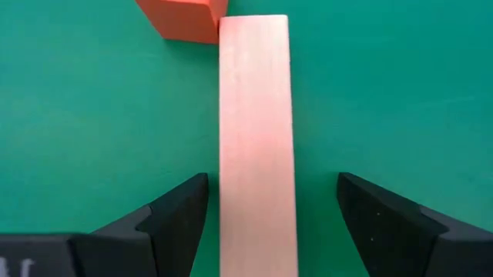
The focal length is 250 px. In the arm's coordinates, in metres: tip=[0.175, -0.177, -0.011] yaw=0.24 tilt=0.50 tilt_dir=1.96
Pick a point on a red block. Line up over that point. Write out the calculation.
Red block: pixel (185, 18)
Going straight down, the gripper lands at: (272, 182)
Offset right in the picture ≈ -0.034 m
Offset up in the picture ≈ 0.066 m
Picture right, in the arm's axes = (cos(yaw), sin(yaw)) = (cos(0.24), sin(0.24)) = (0.971, 0.238)
Picture up, in the arm's axes = (-sin(yaw), cos(yaw)) = (-0.238, 0.971)
Move = offset right × picture right + offset up × picture up = -0.034 × (0.971, 0.238) + 0.066 × (-0.238, 0.971) = (-0.049, 0.056) m
New position = tip + move = (0.175, -0.177) + (-0.049, 0.056) = (0.126, -0.121) m
Distance to move = √((-0.049)² + 0.056²) = 0.074 m
Lined up before the move (within 0.02 m)? 0.074 ≥ 0.02, so no
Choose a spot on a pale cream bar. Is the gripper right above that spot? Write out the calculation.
Pale cream bar: pixel (256, 131)
Going straight down, the gripper lands at: (272, 182)
Offset right in the picture ≈ -0.006 m
Offset up in the picture ≈ 0.020 m
Picture right, in the arm's axes = (cos(yaw), sin(yaw)) = (cos(0.24), sin(0.24)) = (0.971, 0.238)
Picture up, in the arm's axes = (-sin(yaw), cos(yaw)) = (-0.238, 0.971)
Move = offset right × picture right + offset up × picture up = -0.006 × (0.971, 0.238) + 0.020 × (-0.238, 0.971) = (-0.011, 0.018) m
New position = tip + move = (0.175, -0.177) + (-0.011, 0.018) = (0.164, -0.159) m
Distance to move = √((-0.011)² + 0.018²) = 0.021 m
Lined up (within 0.02 m)? 0.021 ≥ 0.02, so no
